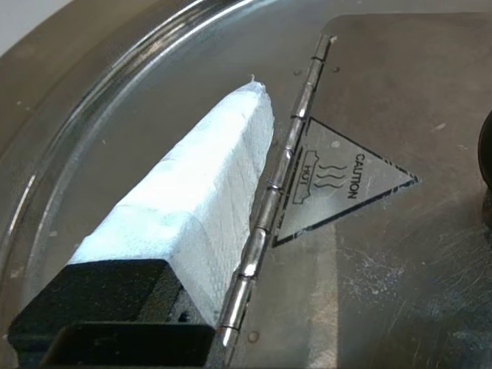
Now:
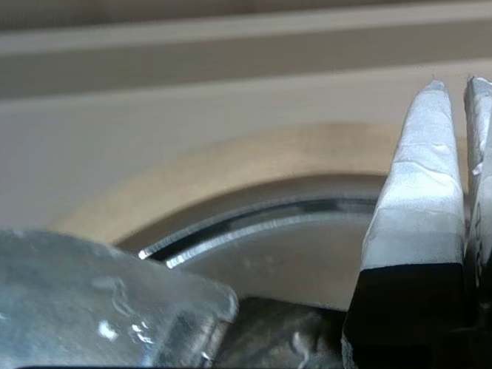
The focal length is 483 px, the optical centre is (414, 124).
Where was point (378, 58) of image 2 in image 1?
out of view
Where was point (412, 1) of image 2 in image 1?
out of view
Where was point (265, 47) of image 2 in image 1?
out of view
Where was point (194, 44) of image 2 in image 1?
out of view
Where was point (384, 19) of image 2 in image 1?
out of view
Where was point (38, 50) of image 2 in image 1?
out of view
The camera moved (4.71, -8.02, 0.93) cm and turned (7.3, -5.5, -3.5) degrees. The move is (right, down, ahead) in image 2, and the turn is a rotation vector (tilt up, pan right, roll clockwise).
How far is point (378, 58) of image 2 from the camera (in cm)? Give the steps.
Match in image 1: out of view, so can't triangulate
Depth ≈ 27.4 cm
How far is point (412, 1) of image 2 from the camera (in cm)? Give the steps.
Match in image 1: out of view, so can't triangulate
Depth ≈ 28.5 cm
